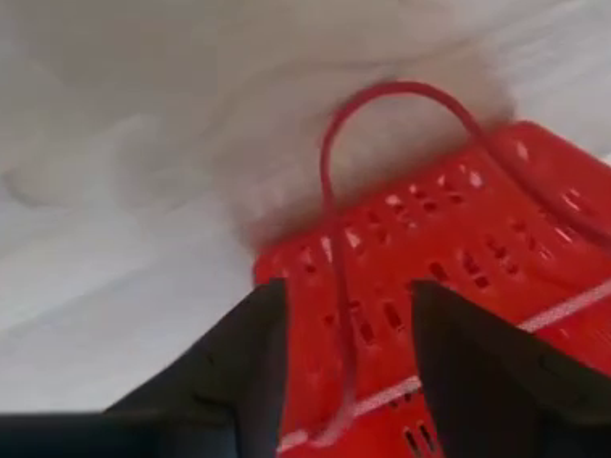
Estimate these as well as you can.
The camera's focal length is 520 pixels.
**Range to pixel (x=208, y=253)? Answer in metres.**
0.151 metres from the camera.

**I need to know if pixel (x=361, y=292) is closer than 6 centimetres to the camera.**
No.

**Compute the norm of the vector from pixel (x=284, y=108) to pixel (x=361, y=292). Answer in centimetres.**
Somewhere around 5.2 centimetres.

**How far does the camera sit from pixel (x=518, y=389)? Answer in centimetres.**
Somewhere near 6.7 centimetres.

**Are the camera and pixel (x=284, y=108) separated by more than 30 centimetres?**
No.

